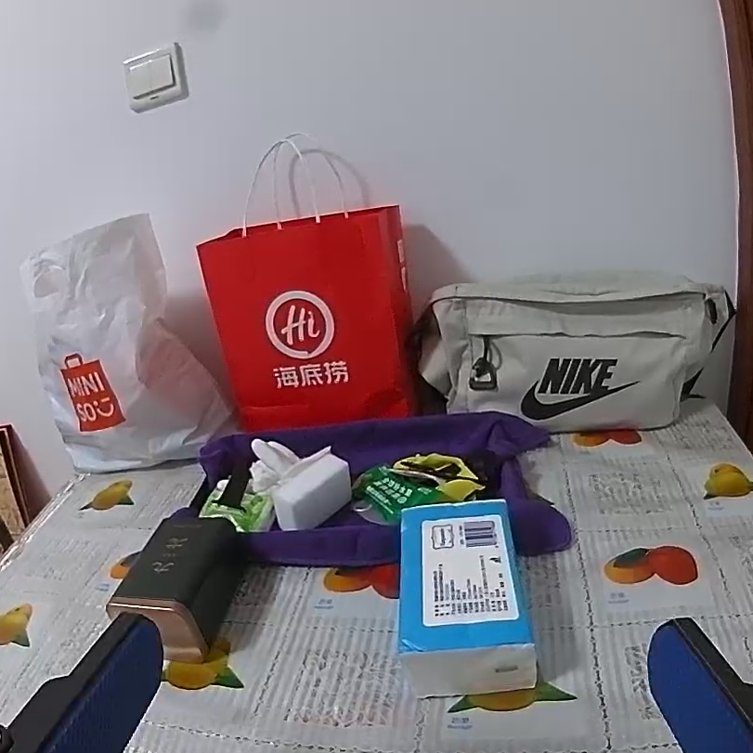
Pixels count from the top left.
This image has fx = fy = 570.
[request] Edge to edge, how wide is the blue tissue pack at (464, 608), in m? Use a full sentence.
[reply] The blue tissue pack at (464, 608) measures 0.087 m across.
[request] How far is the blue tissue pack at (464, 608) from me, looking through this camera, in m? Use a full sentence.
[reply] The distance from the camera to the blue tissue pack at (464, 608) is 0.378 m.
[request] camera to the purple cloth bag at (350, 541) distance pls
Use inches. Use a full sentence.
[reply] Measured from the camera, the purple cloth bag at (350, 541) is 19.9 in away.
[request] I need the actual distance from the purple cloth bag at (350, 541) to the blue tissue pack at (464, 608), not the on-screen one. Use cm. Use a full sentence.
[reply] The purple cloth bag at (350, 541) and the blue tissue pack at (464, 608) are 15.7 cm apart.
